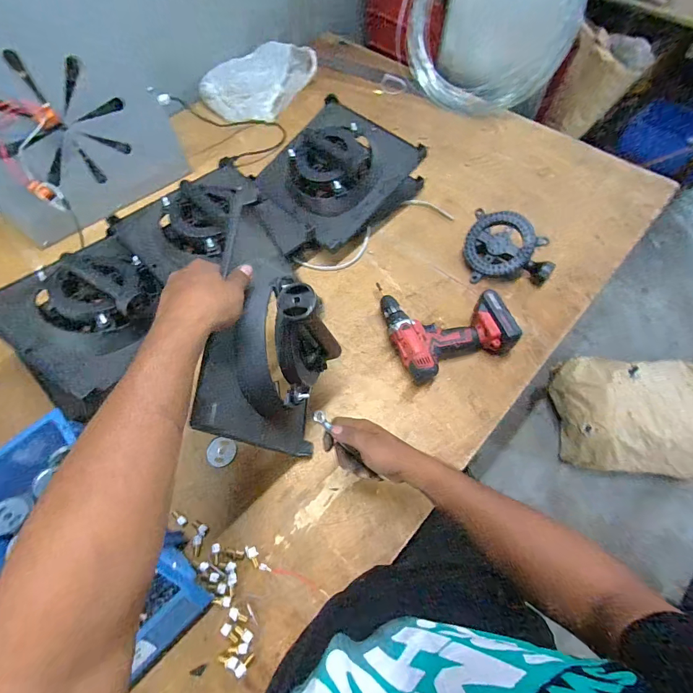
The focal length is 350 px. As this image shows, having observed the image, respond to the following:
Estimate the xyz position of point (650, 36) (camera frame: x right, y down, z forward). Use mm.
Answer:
(1296, -1320, 1497)

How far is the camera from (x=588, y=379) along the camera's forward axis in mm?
1268

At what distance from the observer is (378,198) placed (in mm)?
751

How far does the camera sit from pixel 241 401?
405 millimetres

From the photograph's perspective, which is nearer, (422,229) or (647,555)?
(422,229)

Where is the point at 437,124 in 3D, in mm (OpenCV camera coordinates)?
(265, -646, 1019)

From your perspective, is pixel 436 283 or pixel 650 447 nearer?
pixel 436 283

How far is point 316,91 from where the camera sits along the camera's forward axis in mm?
1103

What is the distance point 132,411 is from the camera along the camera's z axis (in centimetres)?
24.7

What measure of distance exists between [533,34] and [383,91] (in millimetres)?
411

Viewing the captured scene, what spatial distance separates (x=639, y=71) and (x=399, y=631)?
233.1 cm

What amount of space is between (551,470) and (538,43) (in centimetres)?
136.8

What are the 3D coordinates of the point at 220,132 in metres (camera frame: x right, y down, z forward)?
(-0.362, -0.617, 1.010)

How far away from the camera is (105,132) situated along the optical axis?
0.766 m

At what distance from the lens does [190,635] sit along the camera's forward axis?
19.14 inches

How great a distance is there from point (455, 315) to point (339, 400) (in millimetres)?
294

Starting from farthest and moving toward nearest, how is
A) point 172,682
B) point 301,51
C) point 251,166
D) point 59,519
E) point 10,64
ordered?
point 301,51, point 251,166, point 10,64, point 172,682, point 59,519

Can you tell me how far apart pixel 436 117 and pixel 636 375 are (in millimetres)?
1126

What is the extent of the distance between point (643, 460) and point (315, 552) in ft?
4.109

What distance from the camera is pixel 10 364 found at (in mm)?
708

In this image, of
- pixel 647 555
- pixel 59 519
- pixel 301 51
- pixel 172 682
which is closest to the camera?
pixel 59 519

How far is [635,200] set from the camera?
2.795 ft

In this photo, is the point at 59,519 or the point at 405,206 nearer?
the point at 59,519
